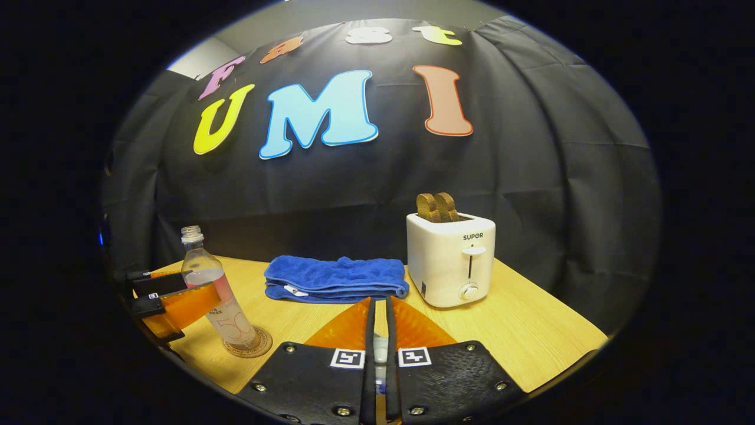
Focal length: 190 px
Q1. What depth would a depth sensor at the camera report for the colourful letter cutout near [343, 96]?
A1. 16.8 inches.

